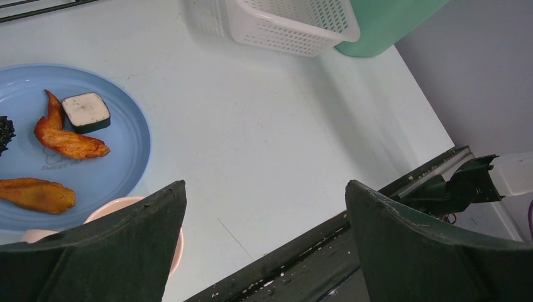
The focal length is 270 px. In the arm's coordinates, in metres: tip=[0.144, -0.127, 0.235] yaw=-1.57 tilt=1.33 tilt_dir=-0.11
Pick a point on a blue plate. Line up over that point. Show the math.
Blue plate: pixel (126, 138)
Spot straight below the gripper: (186, 236)
Error right in the picture ≈ -0.093 m
Error up in the picture ≈ 0.115 m
Picture right, in the arm's axes = (cos(yaw), sin(yaw)) = (cos(-1.57), sin(-1.57)) = (0.001, -1.000)
Picture up, in the arm's axes = (-sin(yaw), cos(yaw)) = (1.000, 0.001)
Move = error right · picture right + error up · picture up = -0.093 · (0.001, -1.000) + 0.115 · (1.000, 0.001) = (0.115, 0.093) m
Target = tip + move = (0.144, -0.127) + (0.115, 0.093) = (0.259, -0.034) m
Length of the move = √(0.115² + 0.093²) = 0.148 m
Lined up already (within 0.02 m)? 0.148 ≥ 0.02, so no
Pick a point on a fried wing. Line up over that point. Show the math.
Fried wing: pixel (65, 139)
Spot straight below the gripper: (186, 236)
Error right in the picture ≈ -0.150 m
Error up in the picture ≈ 0.091 m
Picture right, in the arm's axes = (cos(yaw), sin(yaw)) = (cos(-1.57), sin(-1.57)) = (0.001, -1.000)
Picture up, in the arm's axes = (-sin(yaw), cos(yaw)) = (1.000, 0.001)
Move = error right · picture right + error up · picture up = -0.150 · (0.001, -1.000) + 0.091 · (1.000, 0.001) = (0.091, 0.150) m
Target = tip + move = (0.144, -0.127) + (0.091, 0.150) = (0.235, 0.023) m
Length of the move = √(0.091² + 0.150²) = 0.175 m
Lined up already (within 0.02 m)? 0.175 ≥ 0.02, so no
